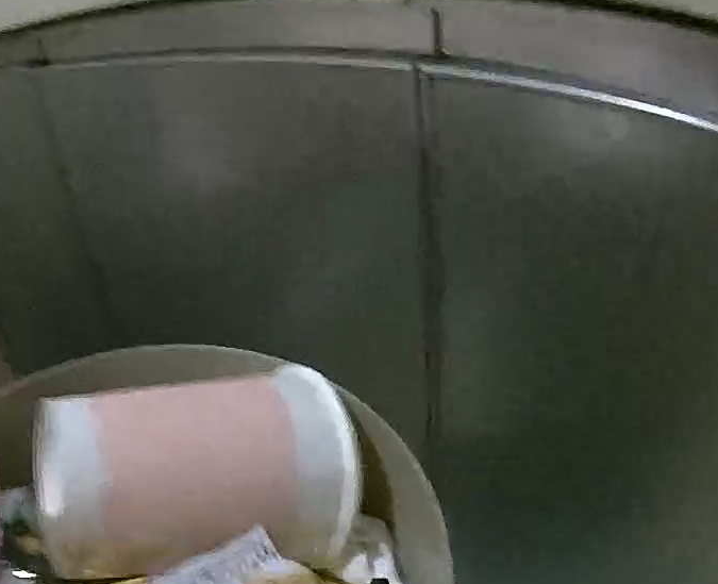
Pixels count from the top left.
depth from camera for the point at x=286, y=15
About 30.4 centimetres.
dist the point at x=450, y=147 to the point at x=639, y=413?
About 14.4 centimetres.
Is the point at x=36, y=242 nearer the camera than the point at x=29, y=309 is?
Yes.
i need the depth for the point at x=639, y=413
About 27.2 centimetres.
